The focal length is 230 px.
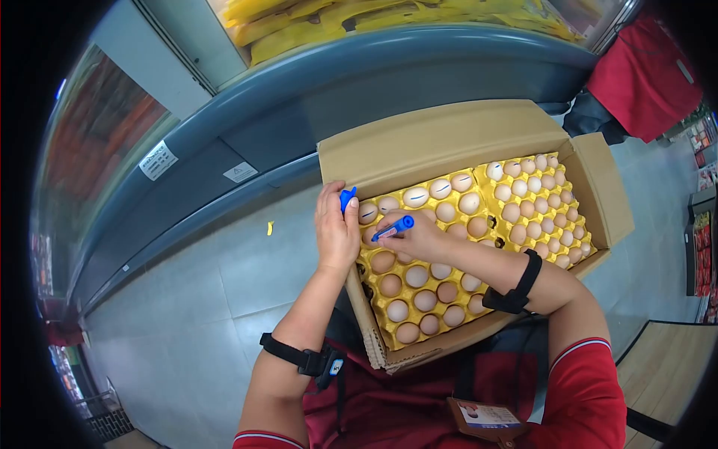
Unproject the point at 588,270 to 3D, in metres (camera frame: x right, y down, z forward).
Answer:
(0.448, 0.078, 0.344)

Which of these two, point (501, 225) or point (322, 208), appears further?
point (501, 225)

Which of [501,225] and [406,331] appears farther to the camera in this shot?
[501,225]

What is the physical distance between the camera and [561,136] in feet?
1.413

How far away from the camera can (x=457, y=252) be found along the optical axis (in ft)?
1.048

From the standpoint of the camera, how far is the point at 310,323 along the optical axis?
27.5 cm

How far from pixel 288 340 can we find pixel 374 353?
0.499 feet

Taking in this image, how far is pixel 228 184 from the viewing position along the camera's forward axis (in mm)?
449

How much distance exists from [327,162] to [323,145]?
5.6cm

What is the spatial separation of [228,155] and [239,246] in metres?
0.480

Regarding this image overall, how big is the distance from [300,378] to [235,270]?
26.00 inches

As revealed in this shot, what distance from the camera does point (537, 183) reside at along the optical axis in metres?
0.457

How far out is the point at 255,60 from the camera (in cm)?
25.6

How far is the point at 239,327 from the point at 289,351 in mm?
681

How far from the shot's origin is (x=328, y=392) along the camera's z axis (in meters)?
0.376

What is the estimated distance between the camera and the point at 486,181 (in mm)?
472

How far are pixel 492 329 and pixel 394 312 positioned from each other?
18.6cm

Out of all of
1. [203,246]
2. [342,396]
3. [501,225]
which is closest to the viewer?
[342,396]

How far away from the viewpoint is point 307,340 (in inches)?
10.43

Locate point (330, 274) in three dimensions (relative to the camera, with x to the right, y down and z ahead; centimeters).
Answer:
(-7.3, 5.6, 31.5)

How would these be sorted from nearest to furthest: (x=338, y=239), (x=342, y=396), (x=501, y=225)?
(x=338, y=239) → (x=342, y=396) → (x=501, y=225)

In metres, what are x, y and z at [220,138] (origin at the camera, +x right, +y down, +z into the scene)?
(-0.284, -0.169, 0.304)

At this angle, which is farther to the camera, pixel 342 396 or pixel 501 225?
pixel 501 225
